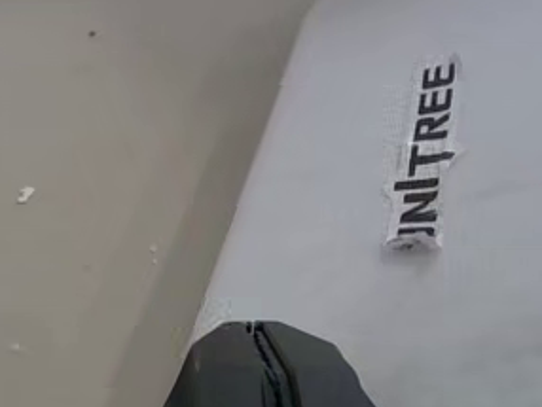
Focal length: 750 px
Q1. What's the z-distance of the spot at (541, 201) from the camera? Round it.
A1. 11 cm.

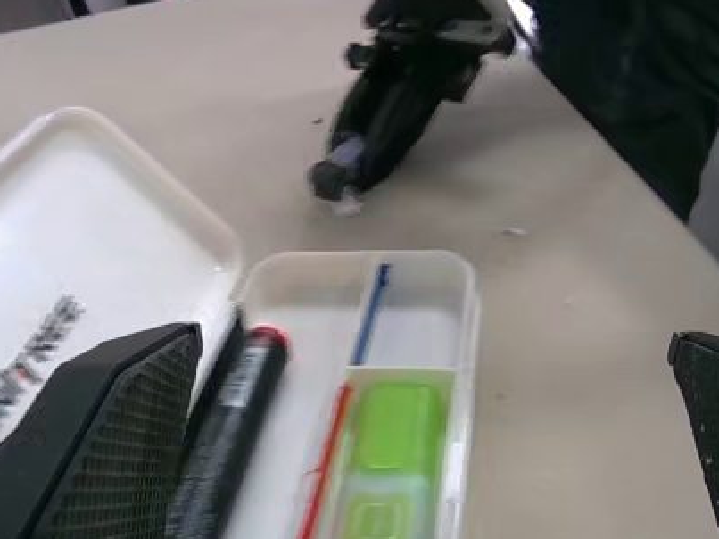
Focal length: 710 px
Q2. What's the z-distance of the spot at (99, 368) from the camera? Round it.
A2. 8 cm.

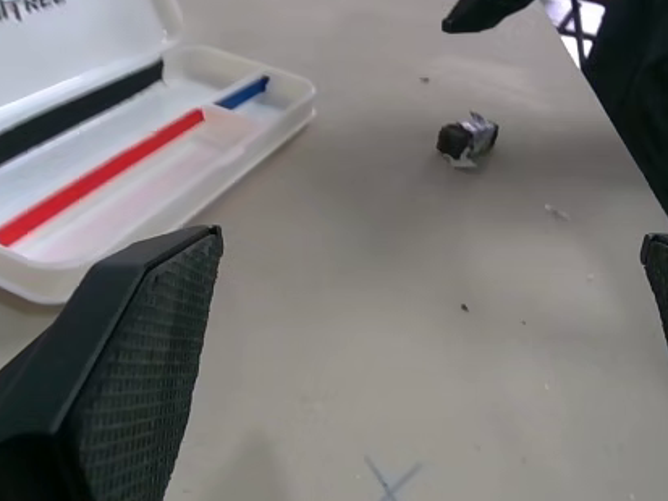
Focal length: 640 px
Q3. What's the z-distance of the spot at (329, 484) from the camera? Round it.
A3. 18 cm.

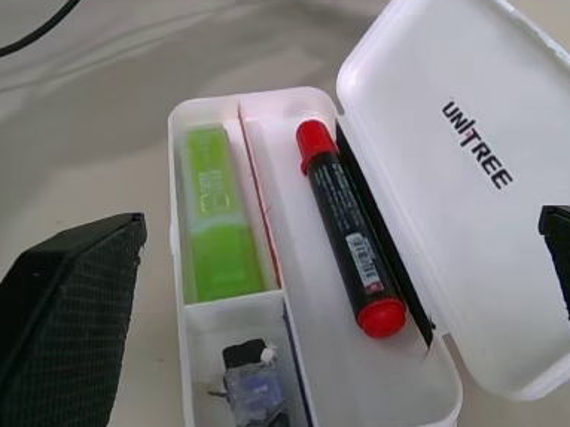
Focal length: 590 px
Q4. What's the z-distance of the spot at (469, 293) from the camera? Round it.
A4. 22 cm.

